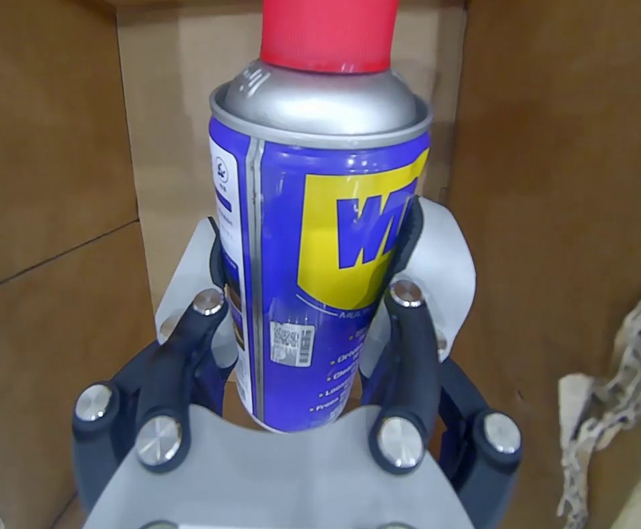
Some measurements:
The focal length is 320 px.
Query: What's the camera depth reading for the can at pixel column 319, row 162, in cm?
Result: 6.7 centimetres
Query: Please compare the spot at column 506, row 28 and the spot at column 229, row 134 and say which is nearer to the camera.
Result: The spot at column 229, row 134
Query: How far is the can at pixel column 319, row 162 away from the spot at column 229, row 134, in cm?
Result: 2.2 centimetres
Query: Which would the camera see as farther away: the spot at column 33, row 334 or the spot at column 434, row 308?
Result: The spot at column 33, row 334
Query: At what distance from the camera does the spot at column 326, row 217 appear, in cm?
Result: 7.5 centimetres
